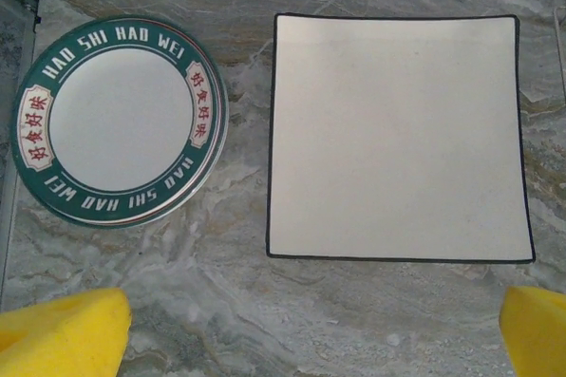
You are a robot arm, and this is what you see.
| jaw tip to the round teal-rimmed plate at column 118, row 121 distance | 30.7 cm |
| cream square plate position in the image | column 399, row 135 |
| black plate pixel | Not visible |
